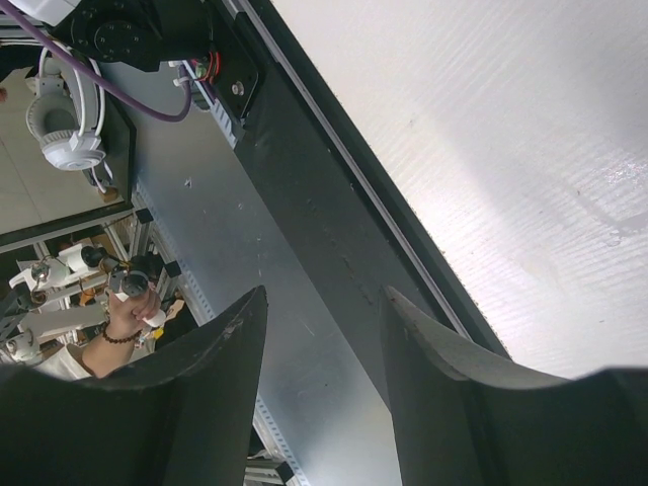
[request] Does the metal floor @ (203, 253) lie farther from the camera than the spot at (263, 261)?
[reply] Yes.
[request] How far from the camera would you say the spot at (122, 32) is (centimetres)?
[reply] Roughly 33.7 centimetres.
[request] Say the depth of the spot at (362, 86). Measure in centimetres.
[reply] Roughly 30.1 centimetres.
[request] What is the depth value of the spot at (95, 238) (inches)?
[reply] Roughly 97.6 inches.
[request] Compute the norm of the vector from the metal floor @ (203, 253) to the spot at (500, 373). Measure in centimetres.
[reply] Roughly 62.4 centimetres.
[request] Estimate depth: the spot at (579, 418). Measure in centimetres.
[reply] Roughly 3.8 centimetres.
